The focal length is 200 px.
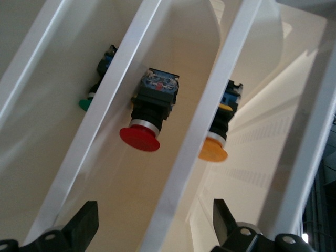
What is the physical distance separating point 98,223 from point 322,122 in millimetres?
167

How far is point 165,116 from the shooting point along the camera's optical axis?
19.7 cm

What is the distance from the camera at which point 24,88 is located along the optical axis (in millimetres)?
147

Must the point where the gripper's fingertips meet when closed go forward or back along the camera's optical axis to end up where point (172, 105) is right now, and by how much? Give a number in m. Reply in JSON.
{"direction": "forward", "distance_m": 0.033}

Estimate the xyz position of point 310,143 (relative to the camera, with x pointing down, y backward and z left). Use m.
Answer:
(0.009, -0.121, -0.084)

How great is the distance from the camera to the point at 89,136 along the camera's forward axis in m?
0.129

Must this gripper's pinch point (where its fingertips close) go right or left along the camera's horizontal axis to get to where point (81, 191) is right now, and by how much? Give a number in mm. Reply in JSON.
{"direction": "left", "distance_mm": 55}

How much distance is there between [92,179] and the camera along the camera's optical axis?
0.539 ft

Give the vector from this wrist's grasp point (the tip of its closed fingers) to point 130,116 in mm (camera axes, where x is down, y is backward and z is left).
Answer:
(-74, -37, 28)

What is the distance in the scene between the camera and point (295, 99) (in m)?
0.154

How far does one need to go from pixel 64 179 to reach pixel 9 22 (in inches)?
6.40

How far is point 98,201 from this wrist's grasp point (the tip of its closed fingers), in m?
0.089

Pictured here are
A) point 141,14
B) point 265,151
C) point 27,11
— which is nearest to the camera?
point 141,14

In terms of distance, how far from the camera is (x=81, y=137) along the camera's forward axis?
0.422 ft

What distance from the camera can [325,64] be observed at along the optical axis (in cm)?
13.5

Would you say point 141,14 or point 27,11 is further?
point 27,11

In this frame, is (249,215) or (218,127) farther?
(218,127)

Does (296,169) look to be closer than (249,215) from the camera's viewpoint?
Yes

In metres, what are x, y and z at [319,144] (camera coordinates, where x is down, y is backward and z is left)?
(0.009, -0.120, -0.090)

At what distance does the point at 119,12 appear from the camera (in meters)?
0.228

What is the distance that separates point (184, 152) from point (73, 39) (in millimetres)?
144

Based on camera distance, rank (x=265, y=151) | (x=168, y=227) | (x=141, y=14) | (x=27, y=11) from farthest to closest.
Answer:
(x=27, y=11) > (x=265, y=151) > (x=141, y=14) > (x=168, y=227)

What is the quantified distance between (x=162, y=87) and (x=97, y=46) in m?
0.090

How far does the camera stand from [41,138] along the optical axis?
18.9cm

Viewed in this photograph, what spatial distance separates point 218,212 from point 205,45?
175 millimetres

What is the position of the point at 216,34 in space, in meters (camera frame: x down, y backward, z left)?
(-0.096, -0.209, -0.048)

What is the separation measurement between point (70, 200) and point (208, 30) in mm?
194
